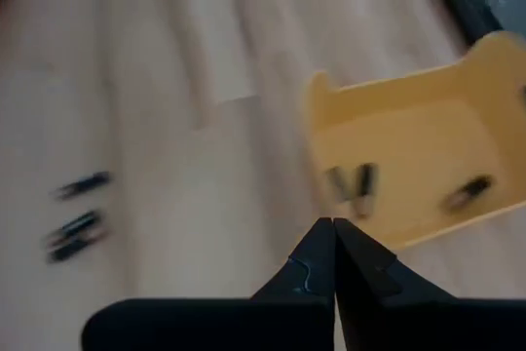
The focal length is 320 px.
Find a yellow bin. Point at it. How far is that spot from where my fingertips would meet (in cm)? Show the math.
Where the fingertips would meet: at (329, 231), depth ≈ 10.9 cm
Yellow bin: at (476, 117), depth ≈ 31.2 cm
Ahead = object depth - fingertip depth = 31.2 - 10.9 = 20.3 cm
Right of the fingertips ≈ 16.6 cm
Down from the fingertips ≈ -7.8 cm
Straight-line distance = √(ahead² + right² + down²) = √(20.3² + 16.6² + (-7.8)²) = 27.4 cm
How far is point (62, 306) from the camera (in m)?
0.244
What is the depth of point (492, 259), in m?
0.278
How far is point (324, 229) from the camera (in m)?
0.094
